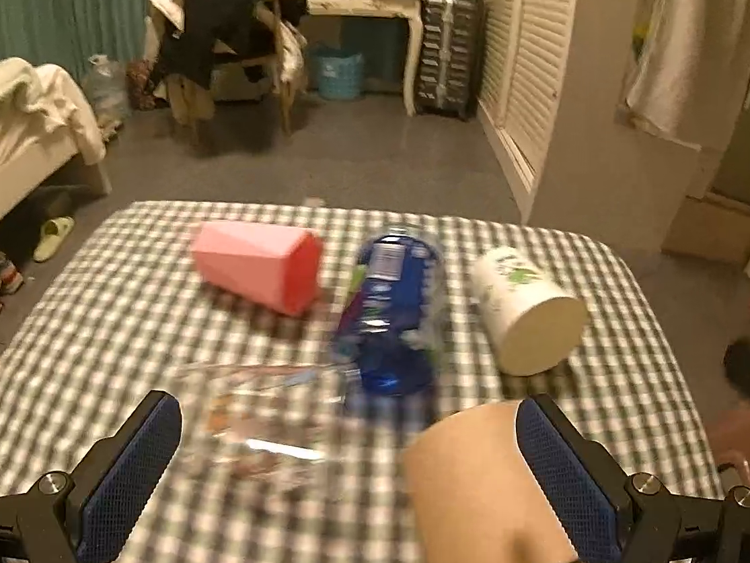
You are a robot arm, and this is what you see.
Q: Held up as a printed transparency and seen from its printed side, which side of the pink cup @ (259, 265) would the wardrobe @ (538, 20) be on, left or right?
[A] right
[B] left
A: A
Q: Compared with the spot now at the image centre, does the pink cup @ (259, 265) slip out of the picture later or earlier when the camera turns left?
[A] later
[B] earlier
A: A
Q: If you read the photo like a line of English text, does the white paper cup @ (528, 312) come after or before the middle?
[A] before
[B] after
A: B
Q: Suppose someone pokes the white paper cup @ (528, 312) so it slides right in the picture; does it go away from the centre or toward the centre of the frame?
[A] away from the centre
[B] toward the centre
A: A
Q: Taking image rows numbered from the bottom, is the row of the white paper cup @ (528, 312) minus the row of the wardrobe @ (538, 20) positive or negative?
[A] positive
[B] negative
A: B
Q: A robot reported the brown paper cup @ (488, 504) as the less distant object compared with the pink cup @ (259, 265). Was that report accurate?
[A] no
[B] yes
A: B
